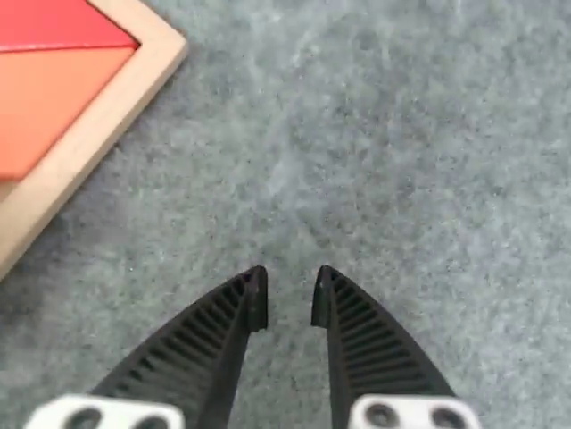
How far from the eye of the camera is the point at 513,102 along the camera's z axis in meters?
0.16

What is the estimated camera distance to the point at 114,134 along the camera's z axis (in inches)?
4.73

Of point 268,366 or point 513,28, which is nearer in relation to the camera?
point 268,366

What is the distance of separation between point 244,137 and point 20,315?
0.09 m

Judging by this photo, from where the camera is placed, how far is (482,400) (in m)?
0.15

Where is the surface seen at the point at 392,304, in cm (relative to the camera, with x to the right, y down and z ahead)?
(3.9, 3.3, 14.4)

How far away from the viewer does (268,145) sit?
0.14m

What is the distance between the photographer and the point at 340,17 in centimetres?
14.3

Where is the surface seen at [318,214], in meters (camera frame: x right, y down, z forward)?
(0.013, 0.001, 0.139)

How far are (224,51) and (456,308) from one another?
12.2cm

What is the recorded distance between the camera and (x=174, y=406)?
76 millimetres

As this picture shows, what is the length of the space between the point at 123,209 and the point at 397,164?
0.09 m

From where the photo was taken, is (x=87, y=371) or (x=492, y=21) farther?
(x=492, y=21)

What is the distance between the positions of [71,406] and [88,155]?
7.0 cm

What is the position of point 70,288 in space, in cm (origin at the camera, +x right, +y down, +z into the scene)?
(-6.3, 2.3, 12.2)

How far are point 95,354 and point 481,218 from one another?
0.14 meters

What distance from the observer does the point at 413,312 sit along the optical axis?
14.6cm

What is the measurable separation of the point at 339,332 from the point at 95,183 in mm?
85

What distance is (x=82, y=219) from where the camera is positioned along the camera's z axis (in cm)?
12.4

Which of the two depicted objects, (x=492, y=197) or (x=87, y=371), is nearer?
(x=87, y=371)

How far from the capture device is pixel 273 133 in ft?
0.45
